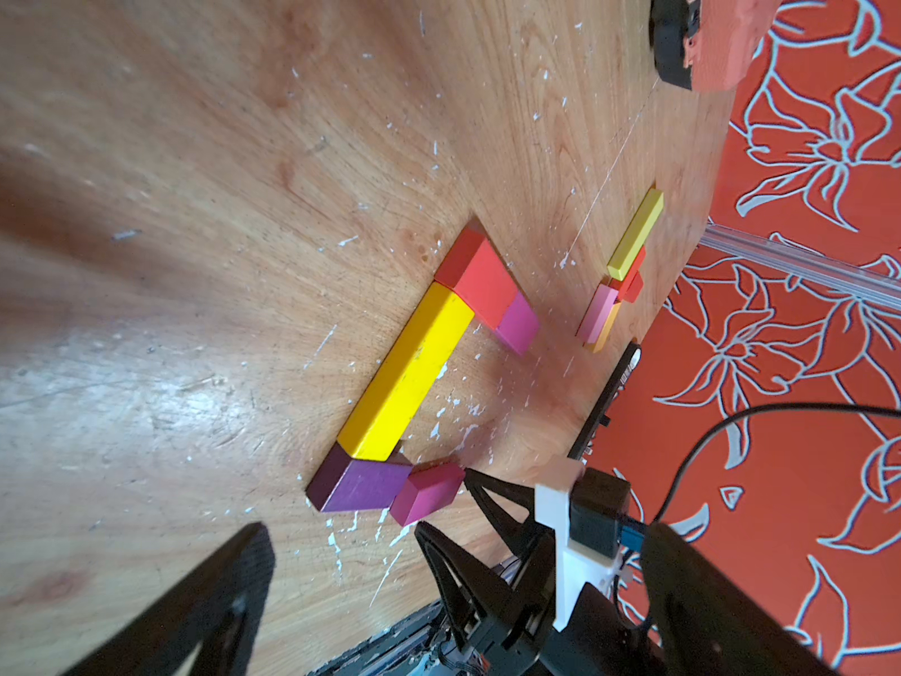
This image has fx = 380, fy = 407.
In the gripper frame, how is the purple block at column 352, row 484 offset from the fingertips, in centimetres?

left 5.1 centimetres, down 6.4 centimetres, forward 7.4 centimetres

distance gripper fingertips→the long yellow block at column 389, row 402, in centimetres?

approximately 9.7 centimetres

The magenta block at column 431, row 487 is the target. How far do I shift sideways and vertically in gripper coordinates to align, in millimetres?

left 15 millimetres, down 122 millimetres

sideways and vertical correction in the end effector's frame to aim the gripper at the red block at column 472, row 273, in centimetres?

right 0.9 centimetres, up 2.4 centimetres

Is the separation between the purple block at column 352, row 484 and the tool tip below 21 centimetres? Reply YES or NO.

YES

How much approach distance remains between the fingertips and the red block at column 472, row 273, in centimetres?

approximately 12.0 centimetres

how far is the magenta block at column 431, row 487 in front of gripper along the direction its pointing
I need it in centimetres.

approximately 12.4 centimetres

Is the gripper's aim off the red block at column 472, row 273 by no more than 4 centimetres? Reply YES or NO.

YES

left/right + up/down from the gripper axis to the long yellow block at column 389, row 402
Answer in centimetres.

left 3.1 centimetres, down 2.6 centimetres

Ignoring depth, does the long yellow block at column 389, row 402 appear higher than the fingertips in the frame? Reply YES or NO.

YES

